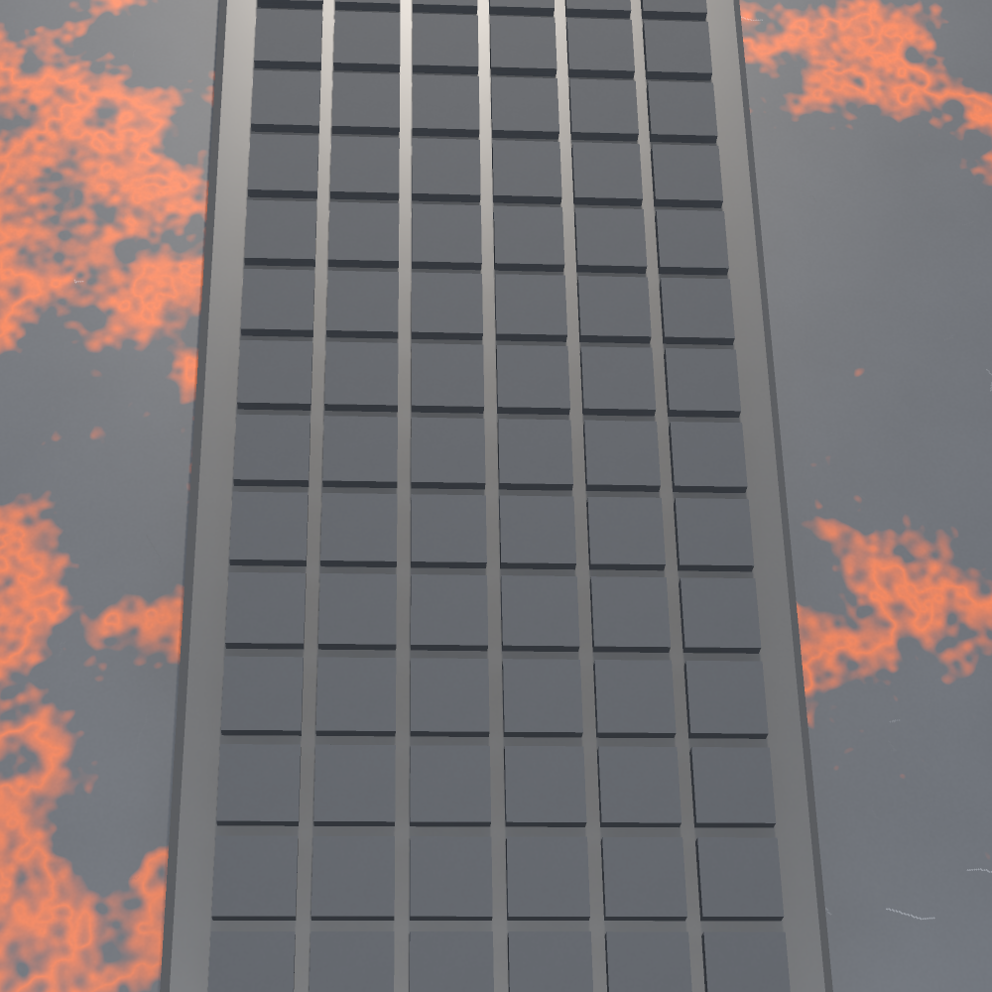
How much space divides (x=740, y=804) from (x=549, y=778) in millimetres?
39

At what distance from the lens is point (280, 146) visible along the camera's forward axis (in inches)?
18.56

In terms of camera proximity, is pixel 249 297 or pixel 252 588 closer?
pixel 252 588

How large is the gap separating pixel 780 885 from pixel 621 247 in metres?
0.153

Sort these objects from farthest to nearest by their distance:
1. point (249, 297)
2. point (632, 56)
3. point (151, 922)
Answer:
1. point (632, 56)
2. point (249, 297)
3. point (151, 922)

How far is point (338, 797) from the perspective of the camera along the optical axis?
398mm

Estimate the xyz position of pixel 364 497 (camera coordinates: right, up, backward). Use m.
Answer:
(-0.028, 0.000, -0.430)

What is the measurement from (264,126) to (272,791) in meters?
0.165

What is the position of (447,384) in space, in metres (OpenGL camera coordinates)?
(-0.011, 0.025, -0.444)

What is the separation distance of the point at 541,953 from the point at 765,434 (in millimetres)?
129

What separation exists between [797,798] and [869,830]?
23 mm

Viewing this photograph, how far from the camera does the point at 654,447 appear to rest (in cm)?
44.0

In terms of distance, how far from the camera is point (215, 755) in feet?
1.326

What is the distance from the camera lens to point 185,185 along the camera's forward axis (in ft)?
1.592

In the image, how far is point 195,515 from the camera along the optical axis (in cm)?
42.9

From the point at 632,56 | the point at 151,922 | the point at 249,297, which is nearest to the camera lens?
the point at 151,922

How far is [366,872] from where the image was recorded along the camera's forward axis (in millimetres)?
392

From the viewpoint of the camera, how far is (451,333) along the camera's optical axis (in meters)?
0.451

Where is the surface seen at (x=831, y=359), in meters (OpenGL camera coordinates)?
(0.079, 0.032, -0.474)

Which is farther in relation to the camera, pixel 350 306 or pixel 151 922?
pixel 350 306

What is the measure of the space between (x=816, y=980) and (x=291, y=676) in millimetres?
120

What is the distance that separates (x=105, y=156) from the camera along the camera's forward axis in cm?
48.8

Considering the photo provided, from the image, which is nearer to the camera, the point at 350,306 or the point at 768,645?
the point at 768,645
